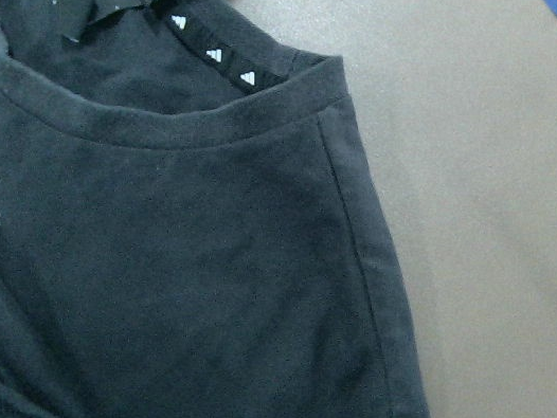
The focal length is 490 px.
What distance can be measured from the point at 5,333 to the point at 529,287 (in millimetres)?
180

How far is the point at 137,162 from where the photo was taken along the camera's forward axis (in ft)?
0.606

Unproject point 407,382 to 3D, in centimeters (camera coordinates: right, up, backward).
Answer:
(4.1, -5.6, -15.6)

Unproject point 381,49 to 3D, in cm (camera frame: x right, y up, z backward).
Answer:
(4.1, 6.3, -19.0)

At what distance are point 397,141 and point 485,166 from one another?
0.033 m

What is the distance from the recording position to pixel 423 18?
7.52 inches

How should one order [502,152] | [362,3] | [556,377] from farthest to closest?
1. [362,3]
2. [502,152]
3. [556,377]

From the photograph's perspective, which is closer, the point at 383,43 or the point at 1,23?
the point at 383,43

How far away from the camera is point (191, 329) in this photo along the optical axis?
0.553 ft

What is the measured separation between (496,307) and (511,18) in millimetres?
113

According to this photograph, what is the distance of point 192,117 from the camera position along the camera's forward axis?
7.35 inches

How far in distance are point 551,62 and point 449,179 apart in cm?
6.2

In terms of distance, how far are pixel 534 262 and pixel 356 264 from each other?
6.1cm

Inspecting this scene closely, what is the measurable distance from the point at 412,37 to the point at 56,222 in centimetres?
15.2

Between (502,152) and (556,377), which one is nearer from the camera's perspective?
(556,377)

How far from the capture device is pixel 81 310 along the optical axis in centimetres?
17.4

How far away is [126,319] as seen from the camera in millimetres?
172

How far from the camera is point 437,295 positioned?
0.540 ft

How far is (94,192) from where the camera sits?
0.184 m

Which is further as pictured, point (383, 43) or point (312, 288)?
point (383, 43)

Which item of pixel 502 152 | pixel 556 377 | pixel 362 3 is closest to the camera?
pixel 556 377

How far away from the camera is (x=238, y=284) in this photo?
17.1 cm

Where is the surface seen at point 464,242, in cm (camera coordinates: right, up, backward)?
(6.5, -1.2, -16.8)
